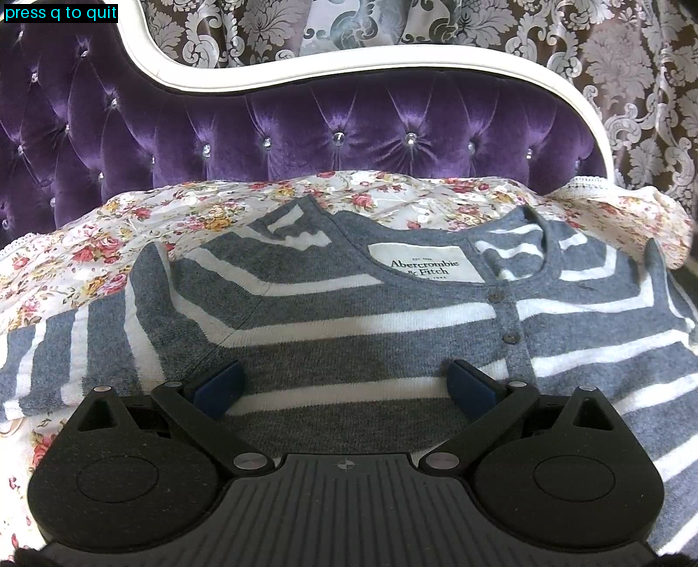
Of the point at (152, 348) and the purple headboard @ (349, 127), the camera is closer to the point at (152, 348).
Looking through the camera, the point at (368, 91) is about 14.4 inches away.
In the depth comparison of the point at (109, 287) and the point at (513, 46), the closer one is the point at (109, 287).
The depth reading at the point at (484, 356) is 5.4 inches.
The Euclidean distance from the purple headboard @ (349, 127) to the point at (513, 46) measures 11.9 inches.
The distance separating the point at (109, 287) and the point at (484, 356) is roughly 9.8 inches.
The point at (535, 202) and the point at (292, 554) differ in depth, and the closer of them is the point at (292, 554).
